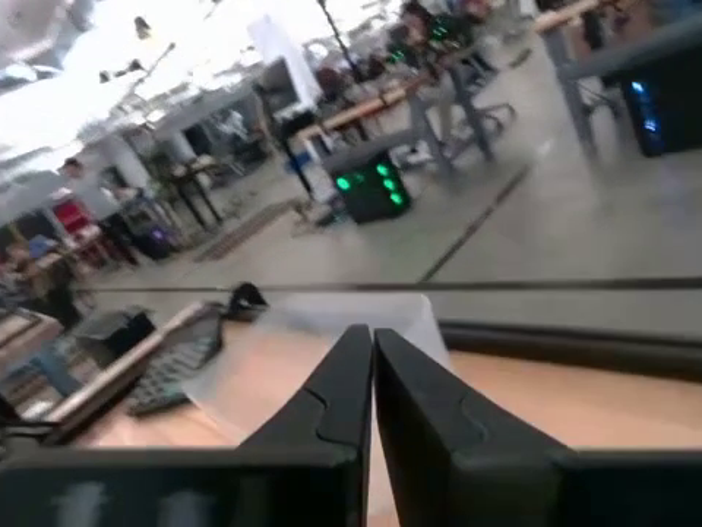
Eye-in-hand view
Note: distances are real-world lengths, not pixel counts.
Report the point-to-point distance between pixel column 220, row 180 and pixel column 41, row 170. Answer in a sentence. Measured point to point, pixel column 220, row 180 and pixel column 41, row 170 are 1.71 m apart.
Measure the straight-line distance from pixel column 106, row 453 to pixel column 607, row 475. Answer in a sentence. Pixel column 607, row 475 lies at a distance from pixel column 106, row 453 of about 0.04 m.
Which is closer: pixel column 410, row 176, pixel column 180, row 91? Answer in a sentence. Of pixel column 410, row 176 and pixel column 180, row 91, the shallower in depth is pixel column 410, row 176.
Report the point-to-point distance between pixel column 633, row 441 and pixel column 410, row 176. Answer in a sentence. A straight line from pixel column 633, row 441 to pixel column 410, row 176 would be 3.91 m long.
